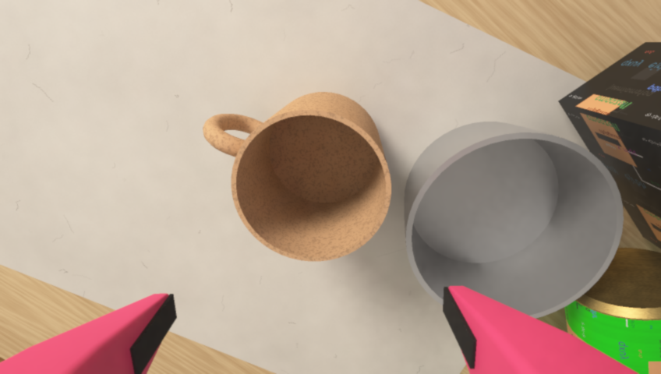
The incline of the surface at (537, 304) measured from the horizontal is 87 degrees.
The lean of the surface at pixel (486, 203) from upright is 90 degrees.
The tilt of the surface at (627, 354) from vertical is 56 degrees.
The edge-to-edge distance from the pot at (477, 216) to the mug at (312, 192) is 0.016 m.
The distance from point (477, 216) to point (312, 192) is 0.116 m.
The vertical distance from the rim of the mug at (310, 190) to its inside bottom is 0.075 m.
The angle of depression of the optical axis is 70 degrees.
